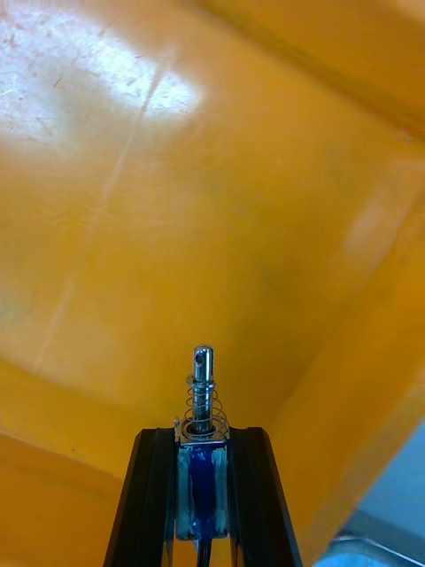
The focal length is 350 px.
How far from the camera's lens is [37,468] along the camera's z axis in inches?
8.54

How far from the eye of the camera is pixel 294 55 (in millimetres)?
166

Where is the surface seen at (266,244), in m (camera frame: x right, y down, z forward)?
(0.035, -0.017, 0.192)

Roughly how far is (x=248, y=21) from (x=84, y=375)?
21.0 centimetres

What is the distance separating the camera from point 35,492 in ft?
0.67

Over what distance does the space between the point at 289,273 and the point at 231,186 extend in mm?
58

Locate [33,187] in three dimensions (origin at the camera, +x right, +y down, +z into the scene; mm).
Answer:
(-90, -46, 183)

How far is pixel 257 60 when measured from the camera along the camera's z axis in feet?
0.55

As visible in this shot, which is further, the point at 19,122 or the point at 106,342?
the point at 106,342

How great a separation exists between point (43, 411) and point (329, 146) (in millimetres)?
230

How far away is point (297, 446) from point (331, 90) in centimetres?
19.0

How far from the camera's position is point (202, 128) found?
176mm

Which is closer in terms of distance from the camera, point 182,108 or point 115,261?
point 182,108

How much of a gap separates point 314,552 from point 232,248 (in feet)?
0.51

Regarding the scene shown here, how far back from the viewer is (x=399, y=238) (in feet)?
0.62

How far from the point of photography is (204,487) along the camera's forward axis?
0.09m

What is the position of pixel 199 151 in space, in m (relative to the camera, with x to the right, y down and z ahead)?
(-0.002, -0.063, 0.179)

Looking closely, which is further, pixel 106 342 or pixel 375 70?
pixel 106 342

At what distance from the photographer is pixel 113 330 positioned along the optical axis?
0.20 m

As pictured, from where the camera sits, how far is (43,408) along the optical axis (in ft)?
0.72

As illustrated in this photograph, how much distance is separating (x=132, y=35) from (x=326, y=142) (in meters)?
0.11
